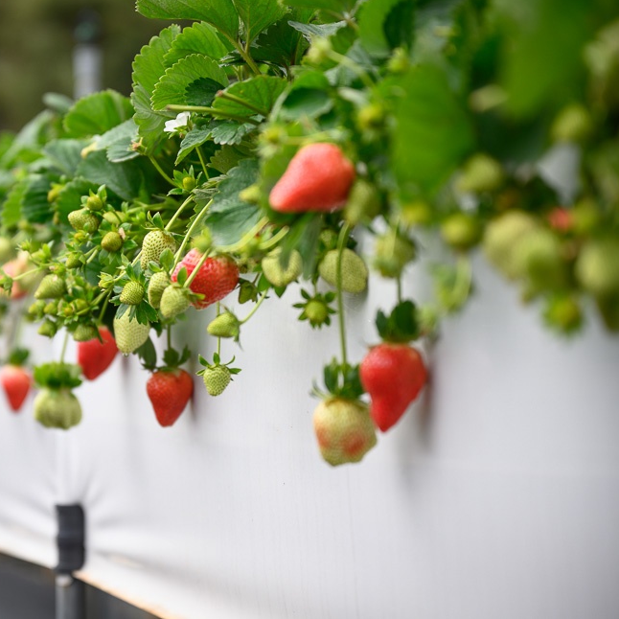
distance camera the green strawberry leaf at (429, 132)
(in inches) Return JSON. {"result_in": 23.0}
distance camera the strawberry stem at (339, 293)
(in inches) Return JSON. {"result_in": 27.4}
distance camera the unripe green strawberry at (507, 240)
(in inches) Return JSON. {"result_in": 22.0}
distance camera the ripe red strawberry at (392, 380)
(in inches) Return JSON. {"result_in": 26.6}
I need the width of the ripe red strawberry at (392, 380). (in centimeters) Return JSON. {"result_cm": 3.1}
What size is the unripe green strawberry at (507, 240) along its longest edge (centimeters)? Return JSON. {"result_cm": 2.4}
